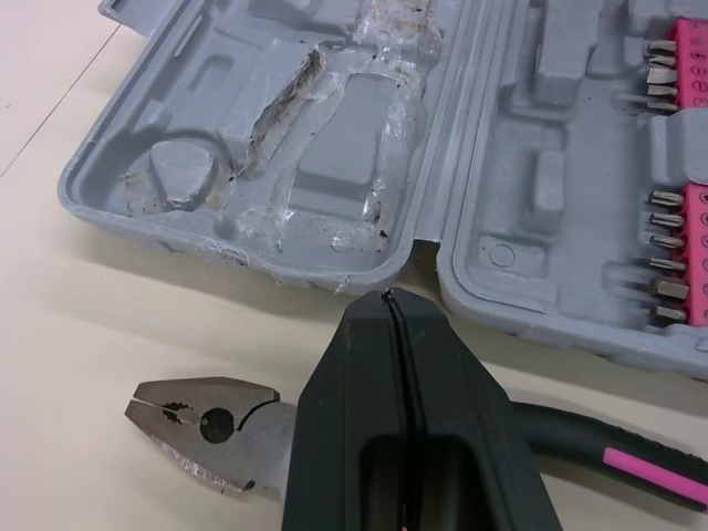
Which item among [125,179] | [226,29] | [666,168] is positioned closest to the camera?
[666,168]

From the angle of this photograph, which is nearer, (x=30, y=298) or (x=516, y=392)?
(x=516, y=392)

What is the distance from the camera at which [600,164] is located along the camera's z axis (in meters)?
0.142

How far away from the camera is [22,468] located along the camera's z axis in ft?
0.413

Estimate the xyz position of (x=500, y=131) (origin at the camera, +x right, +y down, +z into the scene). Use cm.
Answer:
(5.1, -4.6, 14.9)

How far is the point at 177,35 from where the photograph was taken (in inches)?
7.94

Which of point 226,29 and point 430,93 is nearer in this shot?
point 430,93

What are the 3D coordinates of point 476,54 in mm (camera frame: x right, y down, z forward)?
(49, -85, 174)

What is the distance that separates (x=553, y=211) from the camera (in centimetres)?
12.7

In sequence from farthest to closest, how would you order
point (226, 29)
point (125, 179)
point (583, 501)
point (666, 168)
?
1. point (226, 29)
2. point (125, 179)
3. point (666, 168)
4. point (583, 501)

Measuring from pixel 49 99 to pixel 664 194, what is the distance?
248 millimetres

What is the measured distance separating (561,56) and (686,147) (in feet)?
0.176

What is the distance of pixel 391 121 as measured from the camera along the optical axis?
0.164 meters

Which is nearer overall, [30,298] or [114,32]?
[30,298]

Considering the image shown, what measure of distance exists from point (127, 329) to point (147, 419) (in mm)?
32

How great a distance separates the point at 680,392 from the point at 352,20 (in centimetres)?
18.6

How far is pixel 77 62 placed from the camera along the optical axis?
20.5 cm

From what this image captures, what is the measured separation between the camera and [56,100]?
0.195 m

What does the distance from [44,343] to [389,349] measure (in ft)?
0.430

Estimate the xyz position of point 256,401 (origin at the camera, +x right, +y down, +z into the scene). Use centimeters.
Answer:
(-2.8, 3.9, 12.5)

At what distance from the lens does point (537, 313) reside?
0.116 metres

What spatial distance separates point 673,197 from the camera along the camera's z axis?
130 mm

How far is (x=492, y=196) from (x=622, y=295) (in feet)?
0.157
